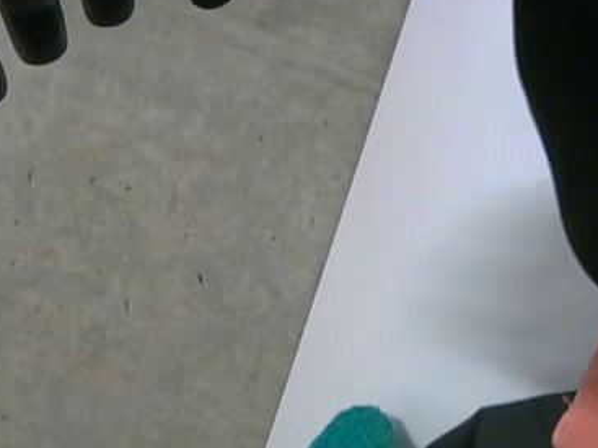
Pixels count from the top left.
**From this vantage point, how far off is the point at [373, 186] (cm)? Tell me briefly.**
50.3 cm.

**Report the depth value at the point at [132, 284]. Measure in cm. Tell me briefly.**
It's about 52.7 cm away.

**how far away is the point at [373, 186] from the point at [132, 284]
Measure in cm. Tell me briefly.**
Roughly 21.3 cm.

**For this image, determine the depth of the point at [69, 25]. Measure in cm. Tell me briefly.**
About 51.5 cm.

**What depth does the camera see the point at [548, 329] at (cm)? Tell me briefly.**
About 24.3 cm.

